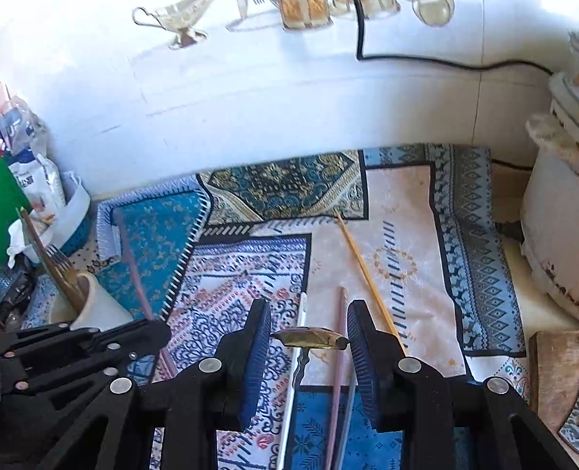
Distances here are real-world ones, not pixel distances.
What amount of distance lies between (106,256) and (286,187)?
0.312 metres

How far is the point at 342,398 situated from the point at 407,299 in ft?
0.401

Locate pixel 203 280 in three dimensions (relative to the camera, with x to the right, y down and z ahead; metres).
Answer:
(-0.113, 0.059, 0.375)

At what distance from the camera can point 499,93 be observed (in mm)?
264

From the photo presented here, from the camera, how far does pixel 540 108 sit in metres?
0.254

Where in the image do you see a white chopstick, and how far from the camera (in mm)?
(289, 395), 252 mm

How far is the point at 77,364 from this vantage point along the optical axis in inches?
4.41

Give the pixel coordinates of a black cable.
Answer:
(410,58)

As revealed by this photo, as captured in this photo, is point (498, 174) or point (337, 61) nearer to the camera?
point (337, 61)

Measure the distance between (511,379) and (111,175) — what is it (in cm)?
66.0

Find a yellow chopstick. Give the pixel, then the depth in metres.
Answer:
(368, 277), 0.320 metres

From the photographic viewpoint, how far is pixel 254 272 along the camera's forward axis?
36.5 cm

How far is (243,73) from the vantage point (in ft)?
1.044

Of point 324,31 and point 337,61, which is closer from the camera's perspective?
point 324,31

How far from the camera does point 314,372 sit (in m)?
0.267

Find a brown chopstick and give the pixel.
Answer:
[336, 380]

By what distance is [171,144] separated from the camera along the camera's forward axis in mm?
414

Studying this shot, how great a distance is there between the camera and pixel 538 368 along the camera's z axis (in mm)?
187

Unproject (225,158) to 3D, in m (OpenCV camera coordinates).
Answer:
(-0.095, -0.113, 0.422)

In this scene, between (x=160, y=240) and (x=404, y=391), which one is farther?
(x=160, y=240)

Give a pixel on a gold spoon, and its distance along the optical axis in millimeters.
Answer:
(311, 337), 117 millimeters

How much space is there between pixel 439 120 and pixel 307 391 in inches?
13.59
